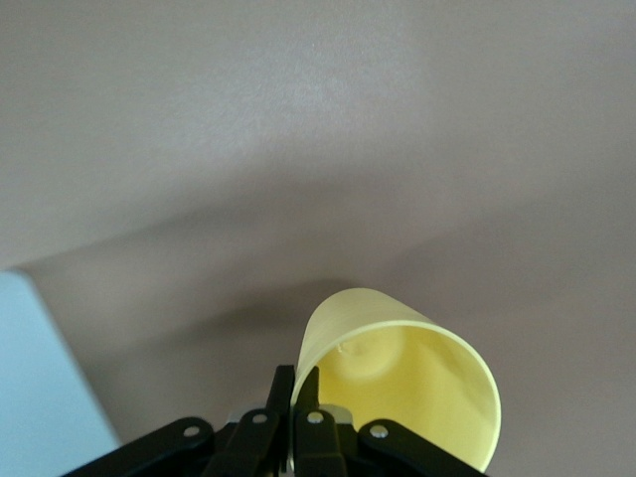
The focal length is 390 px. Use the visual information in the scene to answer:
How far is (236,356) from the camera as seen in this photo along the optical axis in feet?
0.826

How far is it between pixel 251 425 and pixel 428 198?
17.7cm

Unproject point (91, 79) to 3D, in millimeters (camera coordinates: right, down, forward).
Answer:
(-124, -88, 206)

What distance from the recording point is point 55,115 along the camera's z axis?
20.8 cm

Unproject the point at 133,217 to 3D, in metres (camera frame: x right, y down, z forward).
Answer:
(-0.110, -0.015, 0.224)

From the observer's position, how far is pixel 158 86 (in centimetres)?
21.1

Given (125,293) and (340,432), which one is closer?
(340,432)

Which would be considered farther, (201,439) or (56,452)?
(56,452)

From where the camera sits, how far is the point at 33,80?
0.665 feet

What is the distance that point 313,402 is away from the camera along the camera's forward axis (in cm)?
13.3

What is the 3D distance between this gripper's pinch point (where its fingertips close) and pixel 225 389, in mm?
112

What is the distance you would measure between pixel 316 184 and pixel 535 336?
0.192 metres

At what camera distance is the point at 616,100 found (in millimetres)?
242

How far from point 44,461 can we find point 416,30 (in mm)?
357

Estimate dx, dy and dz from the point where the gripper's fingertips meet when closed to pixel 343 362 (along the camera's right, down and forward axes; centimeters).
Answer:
(2.3, 0.8, 6.2)

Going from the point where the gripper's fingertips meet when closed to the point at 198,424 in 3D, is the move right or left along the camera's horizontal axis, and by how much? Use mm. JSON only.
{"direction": "left", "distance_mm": 26}

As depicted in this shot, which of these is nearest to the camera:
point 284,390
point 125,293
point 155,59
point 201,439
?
point 201,439

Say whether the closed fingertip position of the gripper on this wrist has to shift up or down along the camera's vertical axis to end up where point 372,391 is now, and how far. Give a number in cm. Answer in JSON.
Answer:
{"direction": "down", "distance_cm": 2.2}

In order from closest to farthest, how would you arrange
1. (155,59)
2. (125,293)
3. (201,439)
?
(201,439)
(155,59)
(125,293)

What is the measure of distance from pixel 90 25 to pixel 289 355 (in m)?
0.221

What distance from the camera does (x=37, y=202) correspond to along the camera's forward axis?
0.216 metres

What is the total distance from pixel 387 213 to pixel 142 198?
14.6 centimetres

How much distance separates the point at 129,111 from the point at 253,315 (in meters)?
0.139

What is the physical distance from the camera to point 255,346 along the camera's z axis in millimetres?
252

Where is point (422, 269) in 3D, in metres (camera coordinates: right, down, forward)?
(0.067, 0.018, 0.253)

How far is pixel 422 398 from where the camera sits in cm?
19.3

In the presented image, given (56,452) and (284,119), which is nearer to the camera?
(284,119)
